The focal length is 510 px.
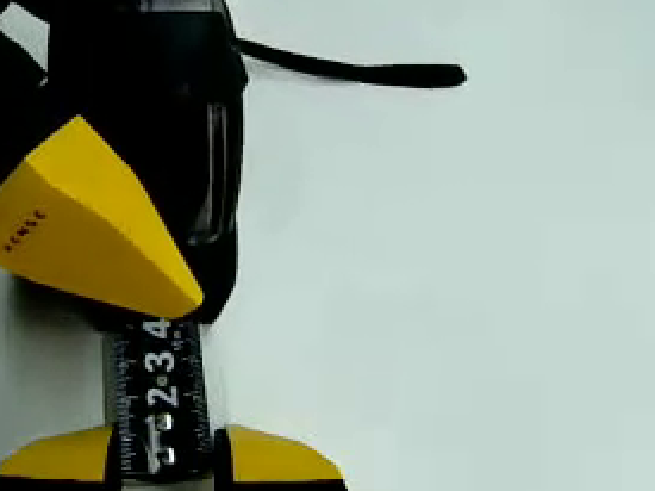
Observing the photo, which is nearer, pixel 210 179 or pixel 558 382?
pixel 210 179

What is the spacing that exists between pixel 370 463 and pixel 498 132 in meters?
0.17

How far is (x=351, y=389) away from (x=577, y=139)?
0.677 ft

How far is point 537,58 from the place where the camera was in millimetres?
308

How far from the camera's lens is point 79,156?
0.09 metres

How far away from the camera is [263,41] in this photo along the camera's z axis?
239 millimetres

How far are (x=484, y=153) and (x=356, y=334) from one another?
0.389 feet

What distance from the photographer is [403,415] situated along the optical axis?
15.6cm

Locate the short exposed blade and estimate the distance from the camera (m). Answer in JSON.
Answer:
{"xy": [160, 396], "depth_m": 0.116}

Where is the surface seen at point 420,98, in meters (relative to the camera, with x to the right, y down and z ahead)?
(0.049, -0.070, 0.244)

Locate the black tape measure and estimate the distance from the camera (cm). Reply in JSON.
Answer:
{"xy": [170, 84], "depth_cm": 9.8}

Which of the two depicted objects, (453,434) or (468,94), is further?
(468,94)

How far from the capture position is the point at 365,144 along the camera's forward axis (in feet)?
0.71

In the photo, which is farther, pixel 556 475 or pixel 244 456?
pixel 556 475

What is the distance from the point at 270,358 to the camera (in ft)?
0.50

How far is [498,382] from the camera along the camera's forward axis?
0.563ft

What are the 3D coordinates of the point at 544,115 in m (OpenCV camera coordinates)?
(0.131, -0.068, 0.270)

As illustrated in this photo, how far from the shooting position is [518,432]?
0.16m

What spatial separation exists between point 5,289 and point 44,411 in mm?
44
